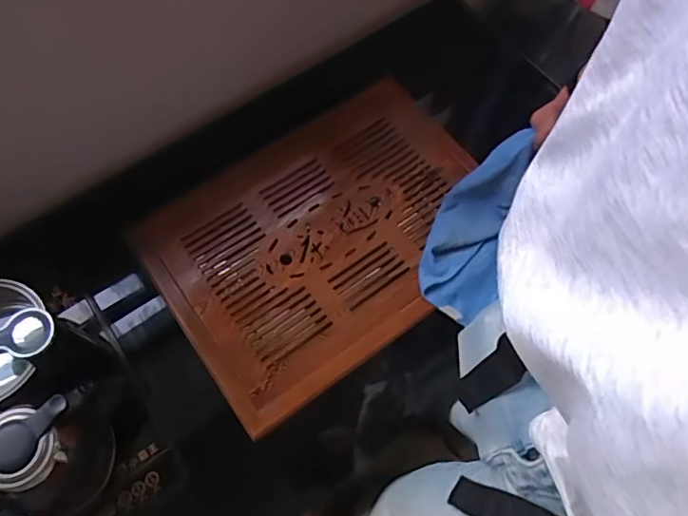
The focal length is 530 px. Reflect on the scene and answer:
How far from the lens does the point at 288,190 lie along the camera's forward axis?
86.0cm

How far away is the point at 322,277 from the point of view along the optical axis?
0.81m

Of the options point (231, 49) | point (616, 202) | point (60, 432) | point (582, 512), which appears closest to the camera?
point (616, 202)

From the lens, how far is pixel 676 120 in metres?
0.21

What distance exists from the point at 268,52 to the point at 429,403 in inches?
26.97

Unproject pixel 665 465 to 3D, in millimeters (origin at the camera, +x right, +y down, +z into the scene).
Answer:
(108, 70, 191)

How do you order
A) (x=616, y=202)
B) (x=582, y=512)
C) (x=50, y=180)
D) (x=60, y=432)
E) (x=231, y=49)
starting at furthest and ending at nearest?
(x=231, y=49) > (x=50, y=180) > (x=60, y=432) > (x=582, y=512) > (x=616, y=202)

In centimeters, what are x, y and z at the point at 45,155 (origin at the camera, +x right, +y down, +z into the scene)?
(-46.2, -15.8, 78.2)

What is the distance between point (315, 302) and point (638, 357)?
0.60m

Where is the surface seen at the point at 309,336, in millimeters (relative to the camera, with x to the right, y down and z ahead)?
(-52, 113, 764)

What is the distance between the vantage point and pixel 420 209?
0.86 metres

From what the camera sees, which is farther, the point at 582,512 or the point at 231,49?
the point at 231,49

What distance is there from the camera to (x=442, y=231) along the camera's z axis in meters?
0.83

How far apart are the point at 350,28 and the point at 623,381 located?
101.3cm

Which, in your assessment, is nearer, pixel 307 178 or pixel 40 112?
pixel 40 112

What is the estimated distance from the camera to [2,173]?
0.76m

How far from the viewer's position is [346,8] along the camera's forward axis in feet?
3.37

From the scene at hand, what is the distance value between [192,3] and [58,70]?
225mm

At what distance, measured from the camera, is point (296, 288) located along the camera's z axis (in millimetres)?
797

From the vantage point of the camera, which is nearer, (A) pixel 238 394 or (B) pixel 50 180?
(A) pixel 238 394

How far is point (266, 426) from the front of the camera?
27.89 inches

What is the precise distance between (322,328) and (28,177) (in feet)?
1.69

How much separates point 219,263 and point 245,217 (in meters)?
0.09
